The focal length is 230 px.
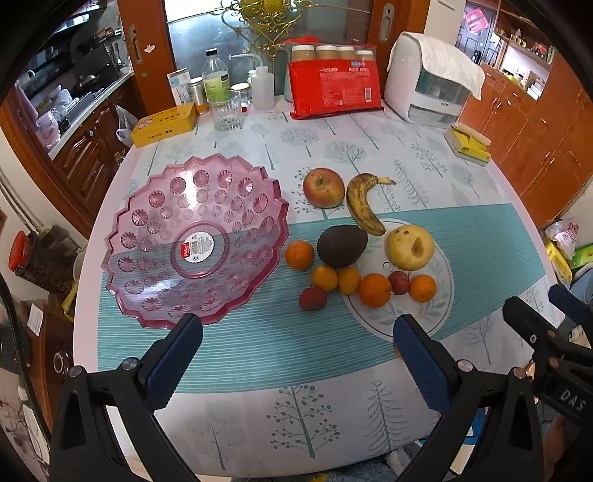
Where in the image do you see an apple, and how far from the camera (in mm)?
(323, 187), 330 mm

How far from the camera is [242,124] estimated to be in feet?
1.66

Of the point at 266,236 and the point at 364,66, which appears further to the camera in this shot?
the point at 364,66

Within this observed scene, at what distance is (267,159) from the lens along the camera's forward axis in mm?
431

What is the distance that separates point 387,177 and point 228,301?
1.248ft

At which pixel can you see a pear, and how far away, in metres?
(409, 246), 0.284 metres

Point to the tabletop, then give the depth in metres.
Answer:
(237, 356), 0.259 metres

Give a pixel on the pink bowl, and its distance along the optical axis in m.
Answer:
(193,241), 0.331 m

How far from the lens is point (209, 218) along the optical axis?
13.80 inches

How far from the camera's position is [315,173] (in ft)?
1.11

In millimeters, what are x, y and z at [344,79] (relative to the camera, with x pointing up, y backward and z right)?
(441, -453, 126)

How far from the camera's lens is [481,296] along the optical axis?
0.981ft

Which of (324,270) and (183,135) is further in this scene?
(183,135)

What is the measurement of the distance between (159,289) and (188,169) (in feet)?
0.66

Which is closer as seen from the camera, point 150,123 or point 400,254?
point 400,254

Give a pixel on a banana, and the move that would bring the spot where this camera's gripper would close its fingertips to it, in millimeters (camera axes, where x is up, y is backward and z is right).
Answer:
(365, 204), offset (109, -213, 111)

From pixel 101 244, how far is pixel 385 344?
1.711ft

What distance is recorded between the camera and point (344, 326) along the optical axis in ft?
0.92

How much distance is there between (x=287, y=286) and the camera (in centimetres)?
30.7

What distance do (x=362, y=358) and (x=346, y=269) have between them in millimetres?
119

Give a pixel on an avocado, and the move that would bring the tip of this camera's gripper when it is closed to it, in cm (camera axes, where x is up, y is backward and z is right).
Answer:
(341, 245), offset (4.2, -15.7, 5.9)

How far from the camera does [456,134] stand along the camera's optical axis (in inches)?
18.61

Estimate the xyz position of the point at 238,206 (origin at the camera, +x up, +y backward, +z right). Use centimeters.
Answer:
(7.0, -34.0, -8.7)
